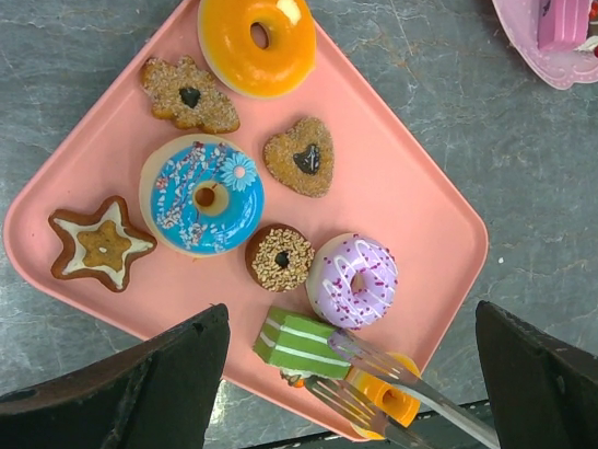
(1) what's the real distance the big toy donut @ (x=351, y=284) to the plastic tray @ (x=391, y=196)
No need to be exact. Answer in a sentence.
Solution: Measured point to point, the big toy donut @ (x=351, y=284) and the plastic tray @ (x=391, y=196) are 79mm apart.
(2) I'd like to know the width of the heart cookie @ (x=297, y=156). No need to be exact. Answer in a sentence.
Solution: From the image, the width of the heart cookie @ (x=297, y=156) is estimated at 46mm.
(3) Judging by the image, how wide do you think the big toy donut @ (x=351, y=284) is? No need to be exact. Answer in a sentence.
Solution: The span of the big toy donut @ (x=351, y=284) from edge to edge is 63mm.
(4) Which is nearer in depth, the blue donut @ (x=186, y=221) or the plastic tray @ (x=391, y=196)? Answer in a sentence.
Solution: Between the blue donut @ (x=186, y=221) and the plastic tray @ (x=391, y=196), the one that comes first in depth is the blue donut.
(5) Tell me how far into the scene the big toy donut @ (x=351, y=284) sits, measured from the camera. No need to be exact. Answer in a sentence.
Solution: The distance between the camera and the big toy donut @ (x=351, y=284) comes out to 319mm.
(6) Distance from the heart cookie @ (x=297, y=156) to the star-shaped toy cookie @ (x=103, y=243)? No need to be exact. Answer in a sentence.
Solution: The segment joining the star-shaped toy cookie @ (x=103, y=243) and the heart cookie @ (x=297, y=156) has a length of 126mm.
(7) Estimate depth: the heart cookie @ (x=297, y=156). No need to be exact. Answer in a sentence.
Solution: In this image, the depth of the heart cookie @ (x=297, y=156) is roughly 281mm.
